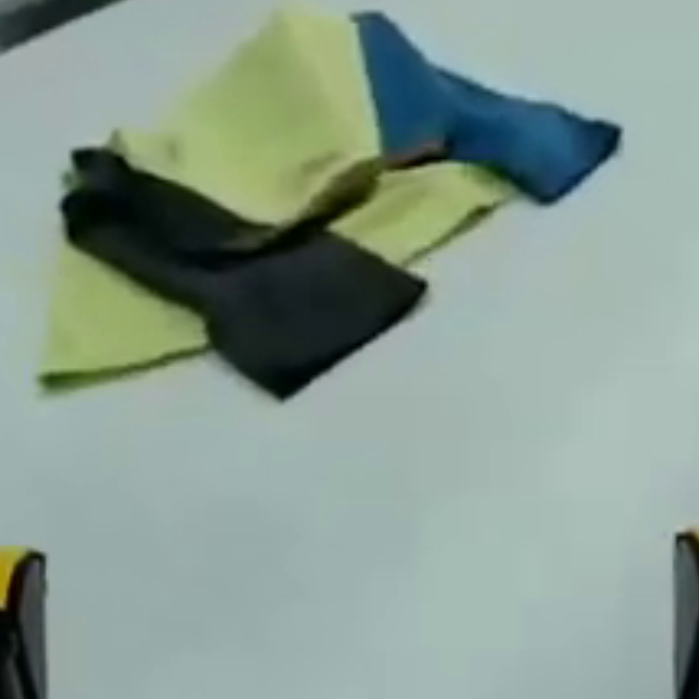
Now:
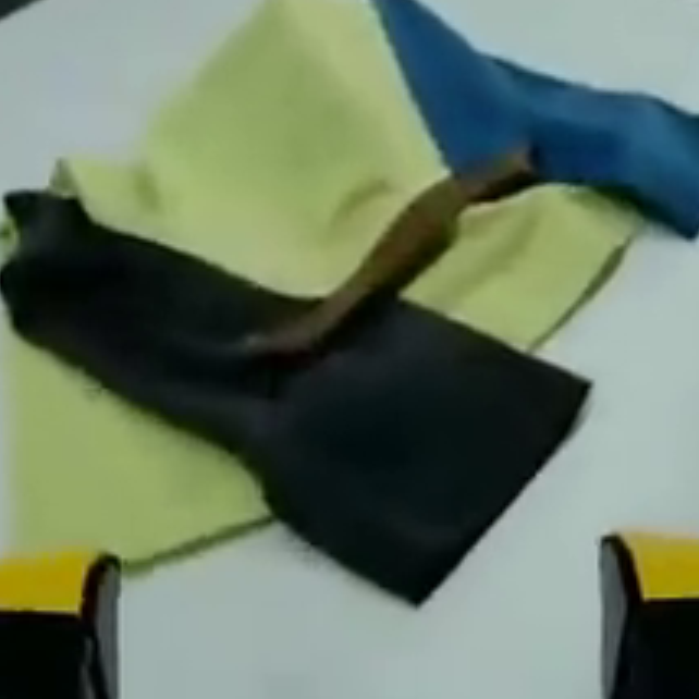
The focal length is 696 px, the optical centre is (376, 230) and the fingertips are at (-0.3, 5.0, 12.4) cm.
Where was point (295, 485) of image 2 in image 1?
[227, 325]
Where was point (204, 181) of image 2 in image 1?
[213, 146]
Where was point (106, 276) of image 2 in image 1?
[136, 202]
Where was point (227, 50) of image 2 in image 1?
[239, 55]
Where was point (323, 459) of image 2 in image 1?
[248, 313]
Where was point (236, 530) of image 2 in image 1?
[186, 353]
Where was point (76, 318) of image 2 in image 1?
[112, 227]
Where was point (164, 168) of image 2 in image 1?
[187, 136]
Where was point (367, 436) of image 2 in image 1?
[278, 303]
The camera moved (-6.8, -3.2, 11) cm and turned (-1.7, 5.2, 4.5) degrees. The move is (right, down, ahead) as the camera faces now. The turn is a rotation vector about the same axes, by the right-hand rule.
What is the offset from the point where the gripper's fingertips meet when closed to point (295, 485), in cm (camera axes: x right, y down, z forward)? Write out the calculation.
Same point in image 1: (227, 325)
Lens distortion: noticeable, but triangulation still works here
Corrected for the turn = (227, 325) rotated by (1.7, -5.2, -4.5) degrees = (168, 320)
Parallax in y = 320 - 485 = -165 px
Pixels from centre = 320 - 230 = 90 px
Depth = (focal length × move down - pixels from centre × move ahead) / parallax = (696 × (-3.2) - 90 × 11) / (-165) = (-2227.2 - 990) / (-165) = -3217.2 / (-165) = 19.5 cm
Right of the camera ≈ -2.4 cm
Down from the camera ≈ 7.5 cm
Offset = (right, down, depth) - fingertips = (-2.4, 7.5, 19.5) - (-0.3, 5.0, 12.4) = (-2.1, 2.5, 7.1) cm
Is that point where the fingertips would close? no
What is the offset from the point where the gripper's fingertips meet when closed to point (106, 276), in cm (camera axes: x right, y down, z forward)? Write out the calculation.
Same point in image 1: (136, 202)
Lens distortion: noticeable, but triangulation still works here
Corrected for the turn = (136, 202) rotated by (1.7, -5.2, -4.5) degrees = (60, 202)
Parallax in y = 202 - 276 = -74 px
Pixels from centre = 202 - 230 = -28 px
Depth = (focal length × move down - pixels from centre × move ahead) / parallax = (696 × (-3.2) - (-28) × 11) / (-74) = (-2227.2 - (-308)) / (-74) = -1919.2 / (-74) = 25.9 cm
Right of the camera ≈ -10.7 cm
Down from the camera ≈ 1.8 cm
Offset = (right, down, depth) - fingertips = (-10.7, 1.8, 25.9) - (-0.3, 5.0, 12.4) = (-10.4, -3.2, 13.5) cm
Is that point where the fingertips would close? no
